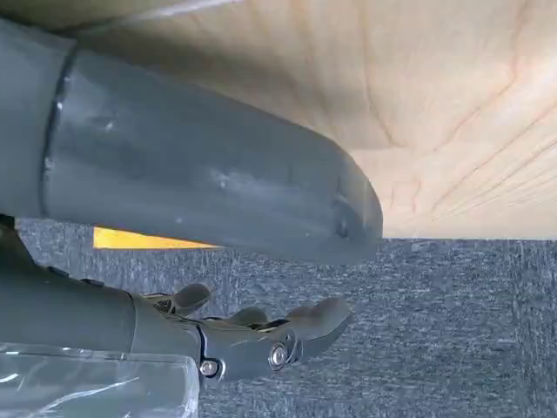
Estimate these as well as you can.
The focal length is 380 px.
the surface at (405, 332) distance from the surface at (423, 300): 69 mm
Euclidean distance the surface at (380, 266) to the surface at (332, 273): 94 mm
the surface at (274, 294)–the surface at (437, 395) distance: 344 mm
